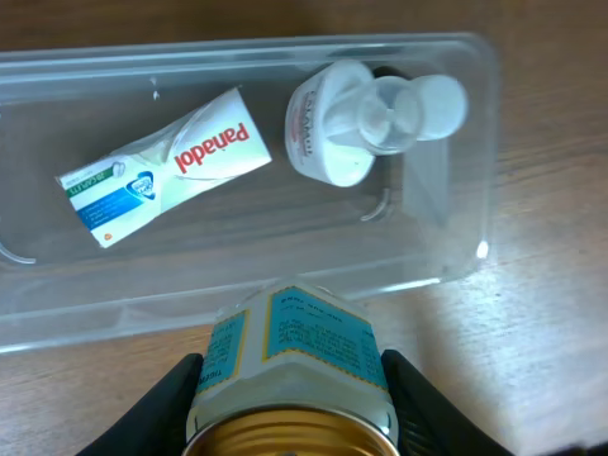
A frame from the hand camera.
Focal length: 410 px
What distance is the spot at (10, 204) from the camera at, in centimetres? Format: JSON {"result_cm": 26.7}
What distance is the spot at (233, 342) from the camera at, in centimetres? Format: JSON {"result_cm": 8.5}
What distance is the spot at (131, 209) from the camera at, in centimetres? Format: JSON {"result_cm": 24.7}
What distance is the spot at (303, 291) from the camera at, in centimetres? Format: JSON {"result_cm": 9.5}
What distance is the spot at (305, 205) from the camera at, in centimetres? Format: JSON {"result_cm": 31.1}
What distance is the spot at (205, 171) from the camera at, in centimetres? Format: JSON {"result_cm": 25.3}
